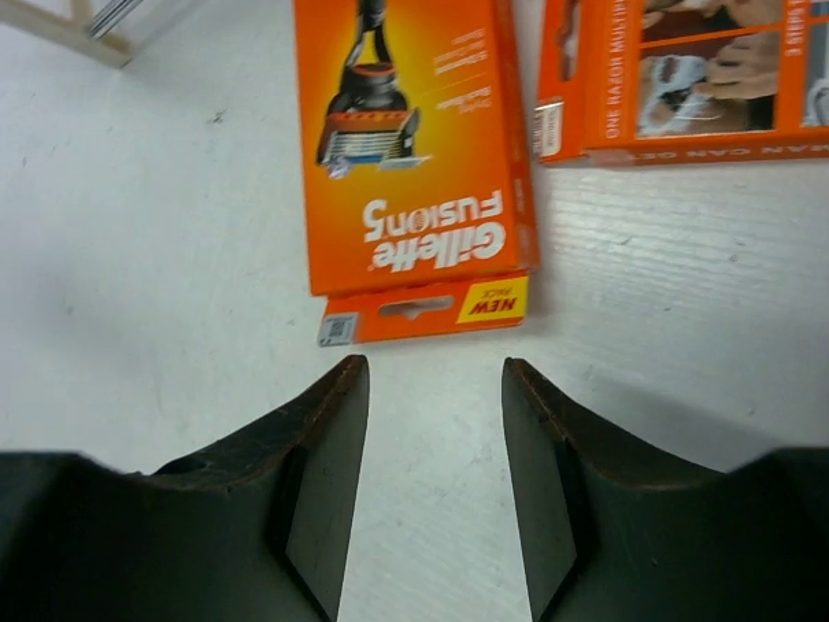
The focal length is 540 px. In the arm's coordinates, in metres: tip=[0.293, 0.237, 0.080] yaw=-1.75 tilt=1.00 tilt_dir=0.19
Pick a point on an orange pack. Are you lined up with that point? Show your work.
Orange pack: pixel (415, 155)
Spot straight below the gripper: (526, 343)
Offset right in the image ≈ -0.038 m
Offset up in the image ≈ 0.076 m
Image right, in the arm's axes = (cos(yaw), sin(yaw)) = (cos(-1.75), sin(-1.75)) = (-0.178, -0.984)
Image up, in the arm's axes = (-sin(yaw), cos(yaw)) = (0.984, -0.178)
Move = offset right × image right + offset up × image up = -0.038 × (-0.178, -0.984) + 0.076 × (0.984, -0.178) = (0.082, 0.024) m
Target = tip + move = (0.293, 0.237) + (0.082, 0.024) = (0.375, 0.261) m
Length of the move = √(0.082² + 0.024²) = 0.085 m
Lined up (within 0.02 m)? 0.085 ≥ 0.02, so no
